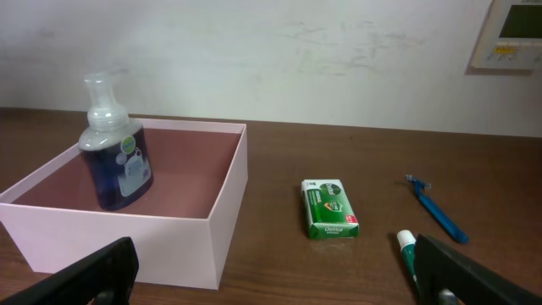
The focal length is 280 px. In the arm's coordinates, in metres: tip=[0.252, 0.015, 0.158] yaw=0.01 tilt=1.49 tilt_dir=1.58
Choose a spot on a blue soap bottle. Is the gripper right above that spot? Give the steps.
Blue soap bottle: pixel (112, 140)
Going straight down, the gripper lands: below the picture
Gap right in the picture ≈ -0.182 m
Gap up in the picture ≈ 0.217 m
Picture right, in the arm's axes = (cos(yaw), sin(yaw)) = (cos(0.01), sin(0.01)) = (1.000, 0.010)
Picture up, in the arm's axes = (-sin(yaw), cos(yaw)) = (-0.010, 1.000)
Move = gap right × picture right + gap up × picture up = -0.182 × (1.000, 0.010) + 0.217 × (-0.010, 1.000) = (-0.184, 0.215) m
Goal = tip + move = (0.252, 0.015) + (-0.184, 0.215) = (0.068, 0.230) m
Length of the move = √((-0.184)² + 0.215²) = 0.283 m
Lined up (within 0.02 m)? 0.283 ≥ 0.02, so no
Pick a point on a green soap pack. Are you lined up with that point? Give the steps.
Green soap pack: pixel (332, 219)
Going straight down, the gripper lands: below the picture
Gap right in the picture ≈ 0.076 m
Gap up in the picture ≈ 0.172 m
Picture right, in the arm's axes = (cos(yaw), sin(yaw)) = (cos(0.01), sin(0.01)) = (1.000, 0.010)
Picture up, in the arm's axes = (-sin(yaw), cos(yaw)) = (-0.010, 1.000)
Move = gap right × picture right + gap up × picture up = 0.076 × (1.000, 0.010) + 0.172 × (-0.010, 1.000) = (0.074, 0.173) m
Goal = tip + move = (0.252, 0.015) + (0.074, 0.173) = (0.326, 0.188) m
Length of the move = √(0.074² + 0.173²) = 0.188 m
Lined up (within 0.02 m)? 0.188 ≥ 0.02, so no
